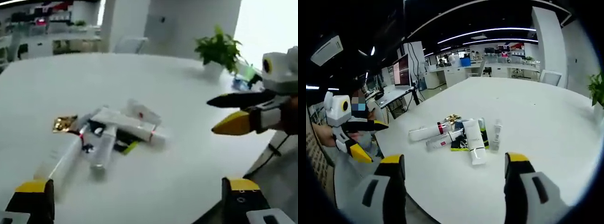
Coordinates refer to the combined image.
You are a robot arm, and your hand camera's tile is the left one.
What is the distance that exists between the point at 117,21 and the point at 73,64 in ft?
6.881

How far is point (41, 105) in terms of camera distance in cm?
38.5

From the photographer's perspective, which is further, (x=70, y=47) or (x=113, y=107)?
(x=70, y=47)

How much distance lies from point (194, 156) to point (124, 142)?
0.164 metres

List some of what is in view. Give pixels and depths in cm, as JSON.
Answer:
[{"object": "long white tube", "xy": [68, 160], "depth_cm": 22.8}, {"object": "gold packet", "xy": [64, 124], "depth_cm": 33.9}, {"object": "white bench", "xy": [133, 81], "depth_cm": 67.0}, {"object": "potted plant", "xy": [219, 50], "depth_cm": 93.1}]

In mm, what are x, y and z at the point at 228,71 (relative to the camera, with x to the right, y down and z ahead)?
(569, -287, 968)

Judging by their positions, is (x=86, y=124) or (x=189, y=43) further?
(x=189, y=43)

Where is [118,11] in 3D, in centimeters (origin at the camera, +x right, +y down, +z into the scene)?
(-48.8, -176.6, 225.3)

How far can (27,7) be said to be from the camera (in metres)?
3.099

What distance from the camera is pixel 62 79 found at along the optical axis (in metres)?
0.570

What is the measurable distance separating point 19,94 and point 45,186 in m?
0.528

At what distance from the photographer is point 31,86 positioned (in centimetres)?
46.6

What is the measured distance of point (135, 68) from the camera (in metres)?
0.864

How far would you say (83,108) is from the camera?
41.5 cm

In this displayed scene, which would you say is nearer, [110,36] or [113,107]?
[113,107]

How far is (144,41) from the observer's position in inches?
57.67

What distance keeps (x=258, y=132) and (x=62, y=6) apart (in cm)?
624.4

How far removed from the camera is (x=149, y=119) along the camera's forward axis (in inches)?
15.82
